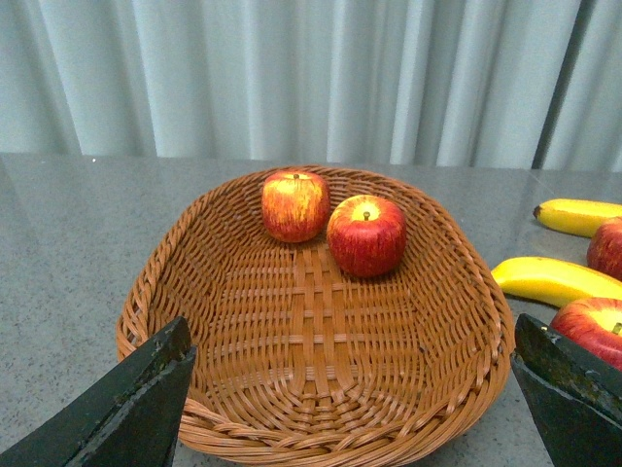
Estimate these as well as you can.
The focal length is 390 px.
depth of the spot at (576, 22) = 22.0 inches.
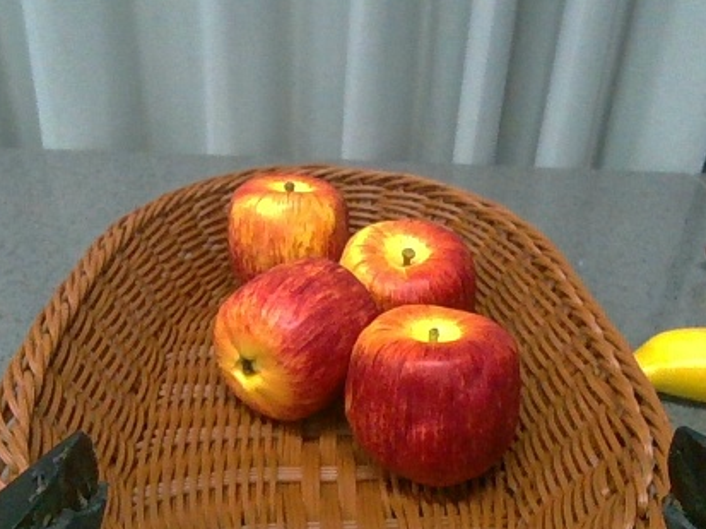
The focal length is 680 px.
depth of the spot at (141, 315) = 13.5 inches.
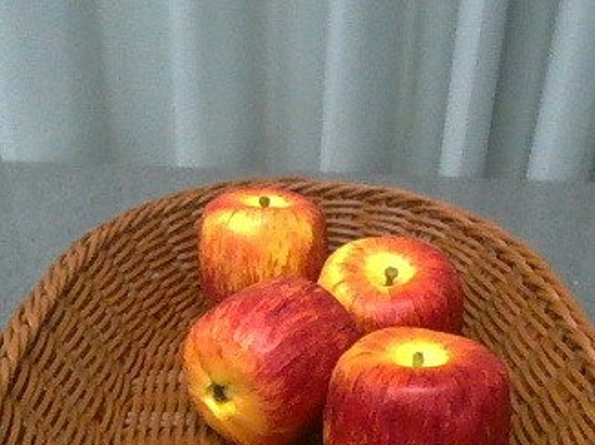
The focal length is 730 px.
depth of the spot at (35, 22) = 25.8 inches.
